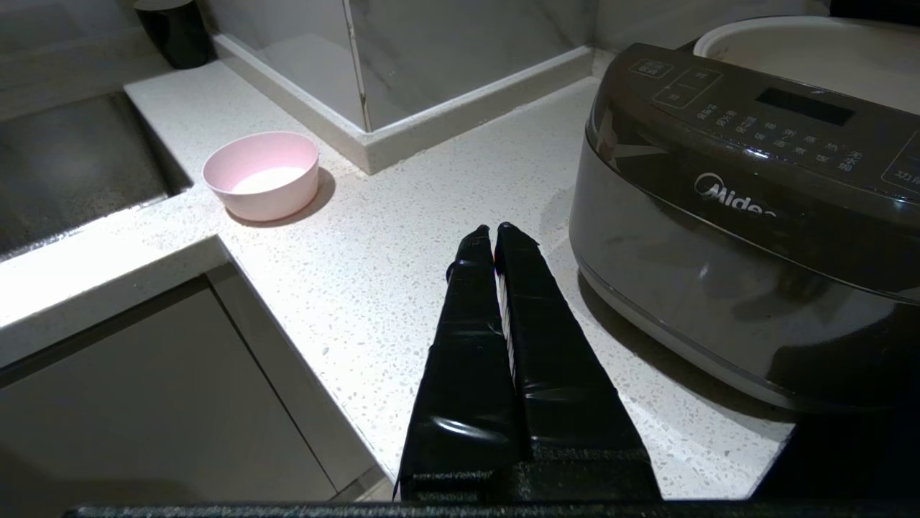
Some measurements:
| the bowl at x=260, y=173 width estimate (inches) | 4.7 |
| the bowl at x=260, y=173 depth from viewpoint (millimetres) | 532 |
